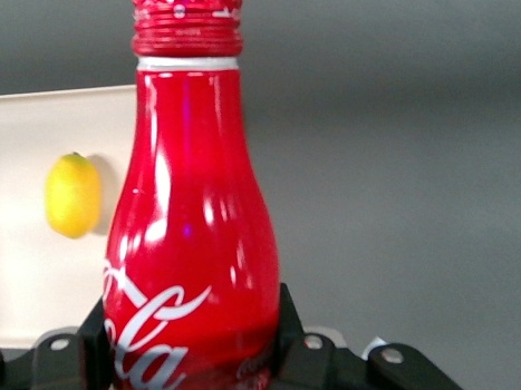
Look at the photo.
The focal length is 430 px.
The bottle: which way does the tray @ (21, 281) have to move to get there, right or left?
right
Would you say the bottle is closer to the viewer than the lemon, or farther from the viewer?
closer
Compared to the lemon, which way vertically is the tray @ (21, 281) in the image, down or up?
down
